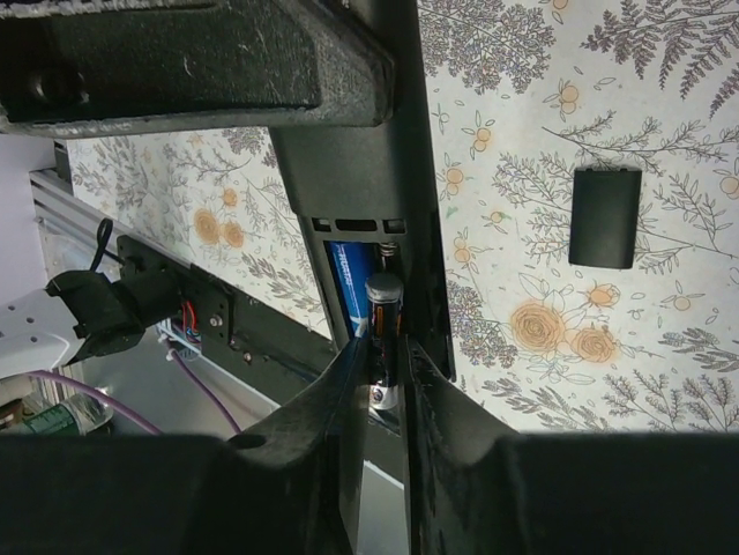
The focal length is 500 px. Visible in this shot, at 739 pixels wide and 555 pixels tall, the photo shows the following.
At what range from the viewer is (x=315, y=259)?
139 millimetres

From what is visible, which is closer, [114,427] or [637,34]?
[637,34]

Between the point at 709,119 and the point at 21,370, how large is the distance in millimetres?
556

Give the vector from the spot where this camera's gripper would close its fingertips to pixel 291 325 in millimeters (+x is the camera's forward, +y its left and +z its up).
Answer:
(371, 84, -30)

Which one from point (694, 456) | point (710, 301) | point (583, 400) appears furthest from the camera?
point (583, 400)

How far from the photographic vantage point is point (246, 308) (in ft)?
1.815

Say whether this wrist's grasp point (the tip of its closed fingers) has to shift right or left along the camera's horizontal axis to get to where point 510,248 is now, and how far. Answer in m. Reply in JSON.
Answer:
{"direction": "right", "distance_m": 0.099}

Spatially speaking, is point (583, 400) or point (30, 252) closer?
point (583, 400)

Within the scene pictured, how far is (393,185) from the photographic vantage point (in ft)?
0.377

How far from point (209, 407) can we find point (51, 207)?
369mm

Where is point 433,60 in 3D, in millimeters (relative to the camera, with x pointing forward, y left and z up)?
(346, -45, 150)

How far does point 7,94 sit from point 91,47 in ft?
0.063

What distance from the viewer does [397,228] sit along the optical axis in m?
0.124

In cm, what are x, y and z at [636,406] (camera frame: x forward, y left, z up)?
(34.8, -19.2, -9.2)

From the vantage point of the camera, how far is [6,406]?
3.205 feet

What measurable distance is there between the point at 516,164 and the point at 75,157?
1.865 feet

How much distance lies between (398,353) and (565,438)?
102mm

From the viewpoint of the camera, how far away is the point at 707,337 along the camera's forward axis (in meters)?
0.308

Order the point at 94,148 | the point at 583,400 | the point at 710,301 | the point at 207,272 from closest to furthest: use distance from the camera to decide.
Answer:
the point at 710,301, the point at 583,400, the point at 207,272, the point at 94,148

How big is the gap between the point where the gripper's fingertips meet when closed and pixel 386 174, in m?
0.056

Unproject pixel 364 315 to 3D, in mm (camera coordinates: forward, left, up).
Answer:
(143, 1, -11)

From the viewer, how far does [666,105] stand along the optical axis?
27.9 centimetres

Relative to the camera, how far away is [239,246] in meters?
0.526

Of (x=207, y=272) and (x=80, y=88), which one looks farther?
(x=207, y=272)

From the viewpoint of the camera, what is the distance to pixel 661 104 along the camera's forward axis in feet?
0.923

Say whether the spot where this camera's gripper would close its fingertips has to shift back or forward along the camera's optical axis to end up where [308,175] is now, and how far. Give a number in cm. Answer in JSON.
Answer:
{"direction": "back", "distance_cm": 2.8}

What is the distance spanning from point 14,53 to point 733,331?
0.364 meters
